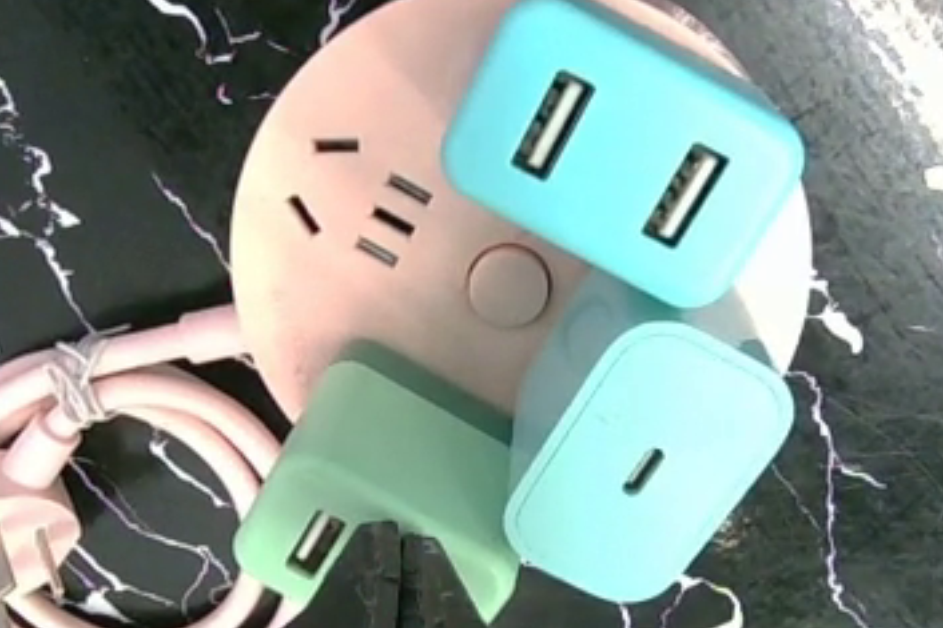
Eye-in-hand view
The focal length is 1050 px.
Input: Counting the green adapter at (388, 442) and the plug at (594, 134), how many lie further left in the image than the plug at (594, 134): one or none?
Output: One.
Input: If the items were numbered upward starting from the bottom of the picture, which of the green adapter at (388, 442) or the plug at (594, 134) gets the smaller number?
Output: The green adapter.
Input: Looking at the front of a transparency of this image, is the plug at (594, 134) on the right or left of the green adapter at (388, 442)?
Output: Right.
